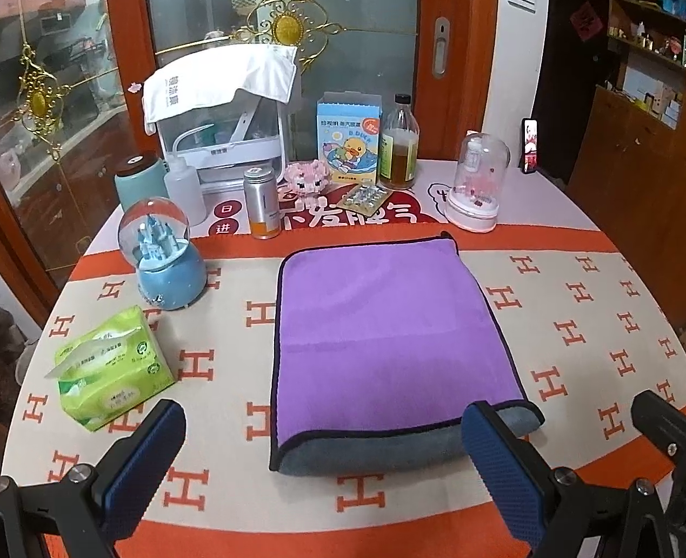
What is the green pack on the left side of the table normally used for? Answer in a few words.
Holding and dispensing tissues

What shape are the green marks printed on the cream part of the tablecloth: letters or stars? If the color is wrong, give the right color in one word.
Orange

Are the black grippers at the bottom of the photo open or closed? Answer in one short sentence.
The grippers look open.

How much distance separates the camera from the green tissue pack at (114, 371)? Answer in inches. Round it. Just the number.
11

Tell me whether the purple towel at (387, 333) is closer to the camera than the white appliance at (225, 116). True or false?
True.

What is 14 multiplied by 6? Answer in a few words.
It is 84

